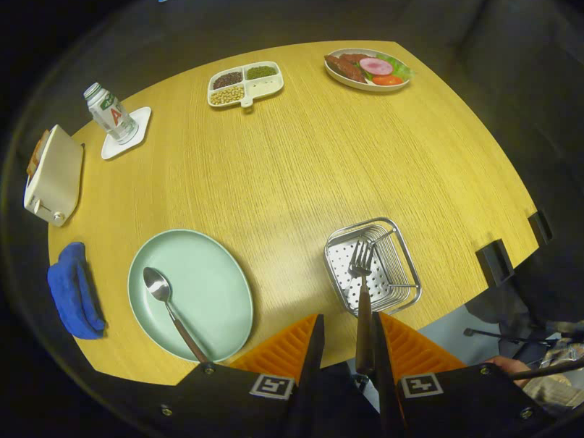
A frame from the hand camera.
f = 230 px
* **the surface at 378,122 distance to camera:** 15 inches
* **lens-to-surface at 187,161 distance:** 15 inches
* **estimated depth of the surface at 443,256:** 12 inches
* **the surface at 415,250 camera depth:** 12 inches
